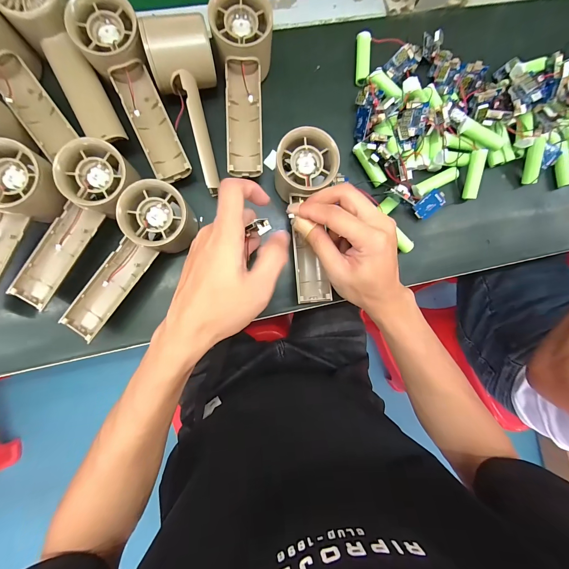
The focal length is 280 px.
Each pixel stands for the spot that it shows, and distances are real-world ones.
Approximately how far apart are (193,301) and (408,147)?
270 millimetres

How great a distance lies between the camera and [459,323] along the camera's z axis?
1.999 feet

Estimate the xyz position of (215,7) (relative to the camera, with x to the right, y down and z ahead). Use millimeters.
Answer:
(-61, -244, 246)

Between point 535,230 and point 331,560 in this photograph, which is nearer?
point 331,560

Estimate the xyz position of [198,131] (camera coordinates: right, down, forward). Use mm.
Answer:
(-81, -144, 264)

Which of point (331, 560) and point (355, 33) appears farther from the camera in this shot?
point (355, 33)

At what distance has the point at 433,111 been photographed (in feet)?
0.958

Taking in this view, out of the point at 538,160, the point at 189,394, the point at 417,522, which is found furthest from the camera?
the point at 189,394

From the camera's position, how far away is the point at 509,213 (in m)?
0.328

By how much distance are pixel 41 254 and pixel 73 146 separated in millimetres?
103

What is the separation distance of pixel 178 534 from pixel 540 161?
499 millimetres

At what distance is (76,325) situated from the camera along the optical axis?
0.856ft

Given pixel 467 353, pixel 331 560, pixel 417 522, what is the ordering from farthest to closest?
pixel 467 353 > pixel 417 522 > pixel 331 560

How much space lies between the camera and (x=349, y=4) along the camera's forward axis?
0.316 meters

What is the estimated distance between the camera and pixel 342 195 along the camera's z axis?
0.769ft

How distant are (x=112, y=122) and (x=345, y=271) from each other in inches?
10.05

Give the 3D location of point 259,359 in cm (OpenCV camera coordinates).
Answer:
(-4.2, 12.5, 46.9)

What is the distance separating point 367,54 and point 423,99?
0.082m

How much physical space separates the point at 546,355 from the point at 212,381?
0.447m

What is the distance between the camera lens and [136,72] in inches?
10.31

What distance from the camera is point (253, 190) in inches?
9.05

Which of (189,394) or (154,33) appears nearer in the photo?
(154,33)

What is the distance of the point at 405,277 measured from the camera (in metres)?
0.321
